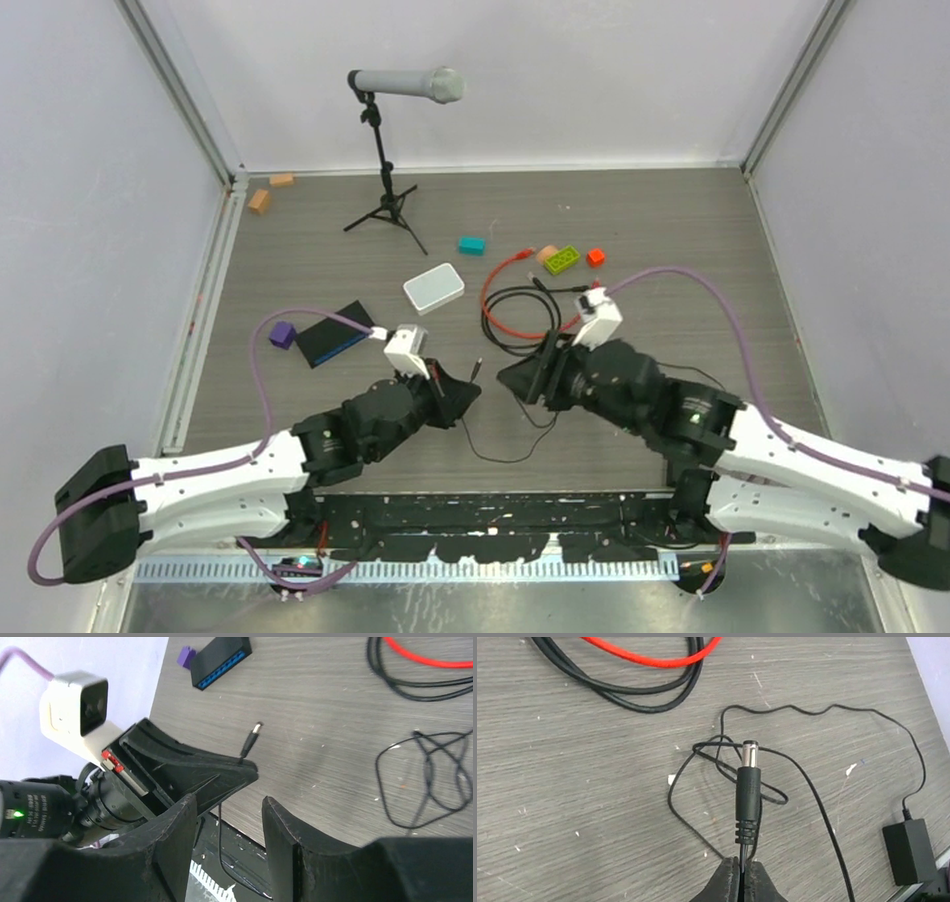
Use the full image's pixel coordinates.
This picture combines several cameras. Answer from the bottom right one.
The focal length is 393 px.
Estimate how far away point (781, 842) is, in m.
0.35
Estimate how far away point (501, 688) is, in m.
0.24
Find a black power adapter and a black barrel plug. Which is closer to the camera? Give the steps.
Black power adapter: at (908, 850), depth ≈ 43.4 cm
Black barrel plug: at (748, 782), depth ≈ 13.0 cm
Comparison: 13.0 < 43.4
Closer to the camera: black barrel plug
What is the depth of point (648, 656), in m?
0.31
